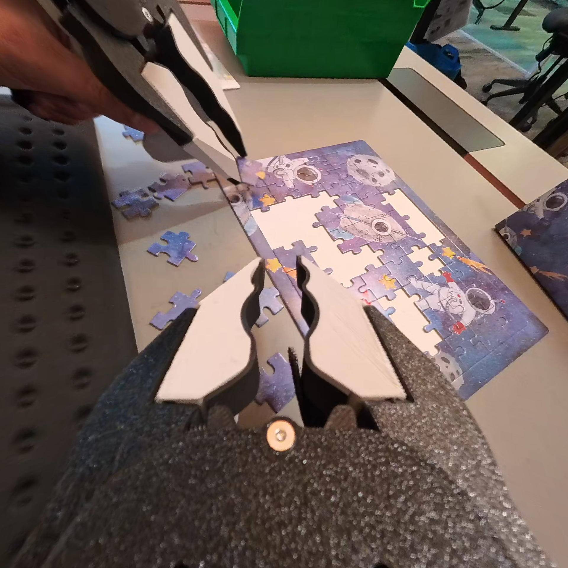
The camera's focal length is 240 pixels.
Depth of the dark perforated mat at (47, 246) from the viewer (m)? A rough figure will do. Roughly 0.17m.
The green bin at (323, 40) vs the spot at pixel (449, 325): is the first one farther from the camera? Yes
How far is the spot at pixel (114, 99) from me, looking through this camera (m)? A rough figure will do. The depth is 0.15m.
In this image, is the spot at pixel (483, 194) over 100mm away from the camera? Yes
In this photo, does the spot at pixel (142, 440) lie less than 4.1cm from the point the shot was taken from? No
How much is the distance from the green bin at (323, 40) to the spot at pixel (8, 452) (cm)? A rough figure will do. Close to 54cm.
